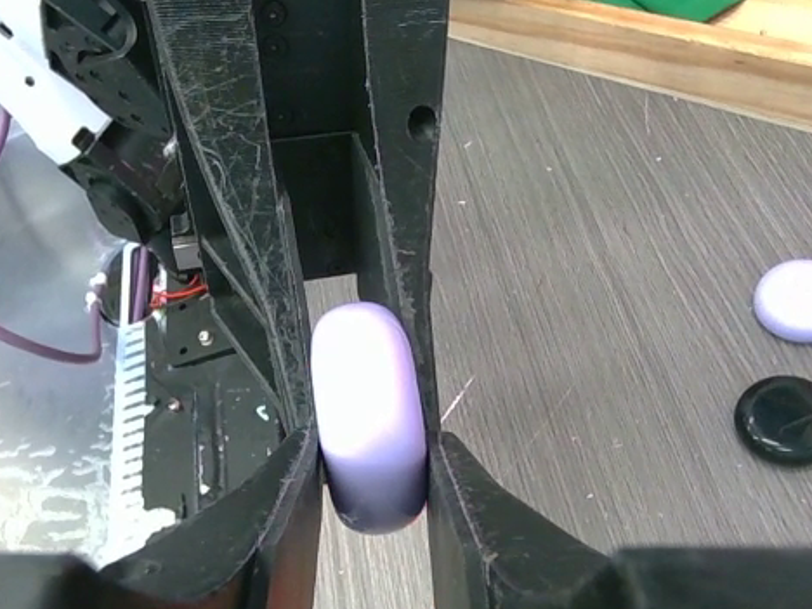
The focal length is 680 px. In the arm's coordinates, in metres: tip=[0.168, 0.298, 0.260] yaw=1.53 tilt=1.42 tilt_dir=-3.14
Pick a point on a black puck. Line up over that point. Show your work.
Black puck: at (788, 419)
Where the gripper would land: (374, 443)
Gap right in the picture ≈ 0.153 m
Gap up in the picture ≈ 0.089 m
Picture right, in the arm's axes = (cos(yaw), sin(yaw)) = (cos(1.53), sin(1.53)) = (0.041, 0.999)
Picture up, in the arm's axes = (-sin(yaw), cos(yaw)) = (-0.999, 0.041)
Move = gap right × picture right + gap up × picture up = 0.153 × (0.041, 0.999) + 0.089 × (-0.999, 0.041) = (-0.083, 0.156) m
Target = tip + move = (0.168, 0.298) + (-0.083, 0.156) = (0.085, 0.454) m
Distance to move = √((-0.083)² + 0.156²) = 0.177 m
Lined up before the move (within 0.02 m)? 0.177 ≥ 0.02, so no
